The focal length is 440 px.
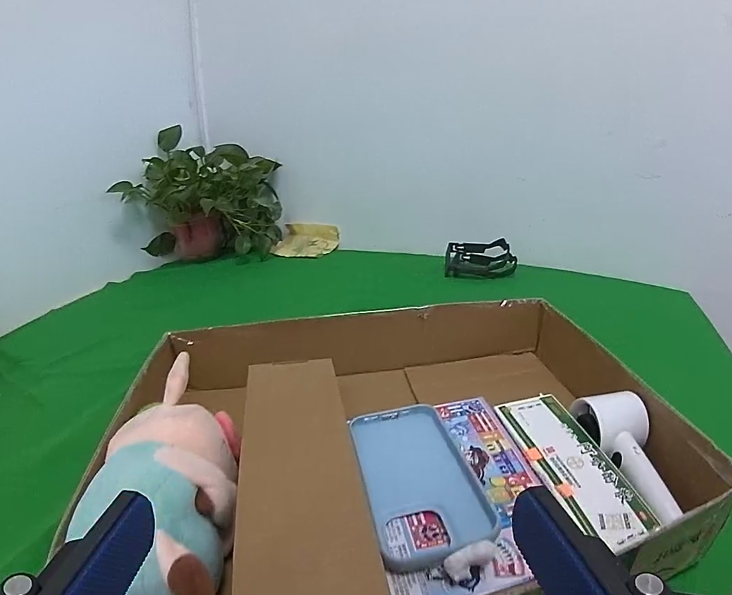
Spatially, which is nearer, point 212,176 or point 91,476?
point 91,476

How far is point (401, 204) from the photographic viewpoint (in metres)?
1.06

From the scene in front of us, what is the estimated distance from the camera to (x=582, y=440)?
29.8cm

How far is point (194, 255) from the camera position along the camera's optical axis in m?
1.14

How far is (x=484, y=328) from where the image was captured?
0.50 m

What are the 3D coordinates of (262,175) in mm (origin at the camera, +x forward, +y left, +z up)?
(1110, 266, 331)

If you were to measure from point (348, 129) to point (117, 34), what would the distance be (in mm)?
711

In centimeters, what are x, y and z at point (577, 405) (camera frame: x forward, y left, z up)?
(32.9, -18.0, -8.4)

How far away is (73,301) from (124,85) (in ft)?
1.98

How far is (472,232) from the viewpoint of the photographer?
100.7cm

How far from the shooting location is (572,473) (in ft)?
0.88

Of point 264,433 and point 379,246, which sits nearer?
point 264,433

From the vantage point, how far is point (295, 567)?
18.6 cm

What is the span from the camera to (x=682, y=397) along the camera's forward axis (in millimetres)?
425

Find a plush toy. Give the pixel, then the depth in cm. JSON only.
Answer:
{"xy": [162, 475], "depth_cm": 20.9}

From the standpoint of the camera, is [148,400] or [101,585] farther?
[148,400]

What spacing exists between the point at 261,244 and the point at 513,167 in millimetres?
649

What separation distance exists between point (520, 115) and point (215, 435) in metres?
0.90
